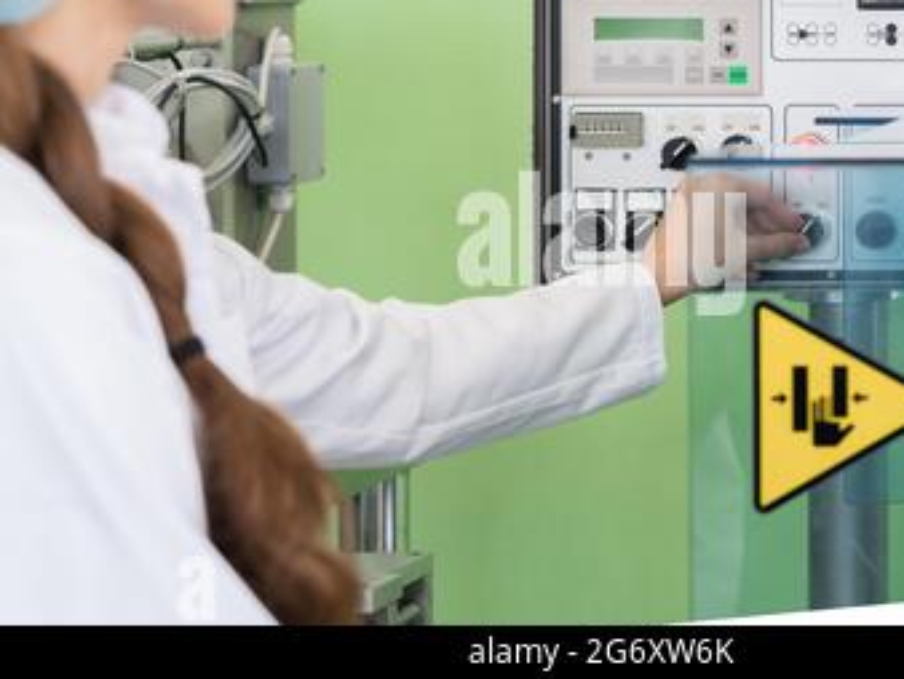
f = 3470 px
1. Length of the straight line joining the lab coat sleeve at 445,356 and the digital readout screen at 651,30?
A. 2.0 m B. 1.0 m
B. 1.0 m
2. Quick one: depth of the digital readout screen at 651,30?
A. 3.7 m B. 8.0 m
A. 3.7 m
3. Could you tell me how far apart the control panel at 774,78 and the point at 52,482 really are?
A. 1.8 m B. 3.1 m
A. 1.8 m
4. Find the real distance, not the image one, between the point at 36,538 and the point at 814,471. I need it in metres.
0.6 m
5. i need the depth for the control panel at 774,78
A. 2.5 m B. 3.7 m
B. 3.7 m
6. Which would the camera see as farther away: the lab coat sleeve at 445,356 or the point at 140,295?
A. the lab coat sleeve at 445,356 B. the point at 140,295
A. the lab coat sleeve at 445,356
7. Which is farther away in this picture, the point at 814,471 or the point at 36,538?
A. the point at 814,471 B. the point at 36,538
A. the point at 814,471
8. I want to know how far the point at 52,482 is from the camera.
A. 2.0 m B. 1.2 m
A. 2.0 m
